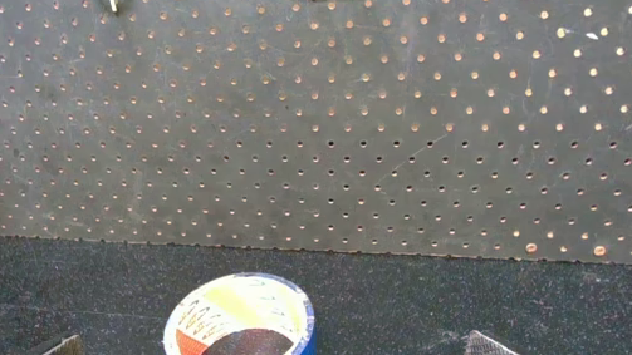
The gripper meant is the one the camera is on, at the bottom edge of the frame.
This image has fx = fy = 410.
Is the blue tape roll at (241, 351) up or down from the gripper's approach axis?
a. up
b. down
b.
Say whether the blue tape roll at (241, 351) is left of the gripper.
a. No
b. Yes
b.
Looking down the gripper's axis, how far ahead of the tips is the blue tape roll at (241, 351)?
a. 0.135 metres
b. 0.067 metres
a.
